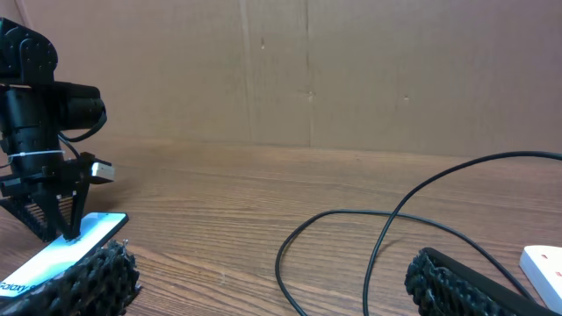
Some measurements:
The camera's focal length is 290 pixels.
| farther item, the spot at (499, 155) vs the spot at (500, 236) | The spot at (499, 155). |
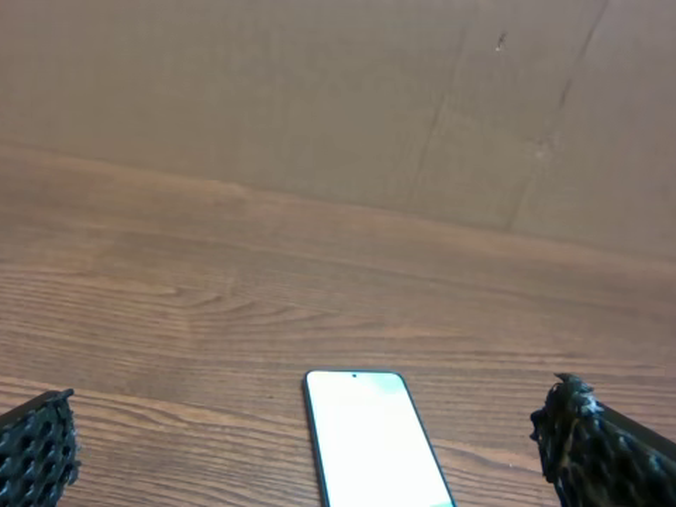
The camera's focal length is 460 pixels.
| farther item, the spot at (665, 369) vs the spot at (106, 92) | The spot at (106, 92). |
